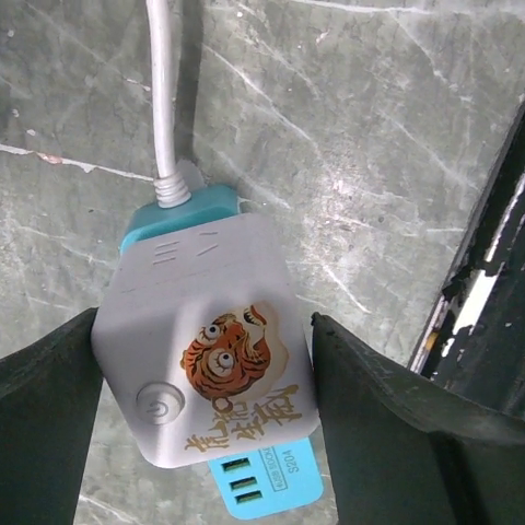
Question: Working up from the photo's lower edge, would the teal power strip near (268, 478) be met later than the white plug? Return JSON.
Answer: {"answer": "no"}

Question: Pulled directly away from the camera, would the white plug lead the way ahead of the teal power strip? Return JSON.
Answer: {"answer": "no"}

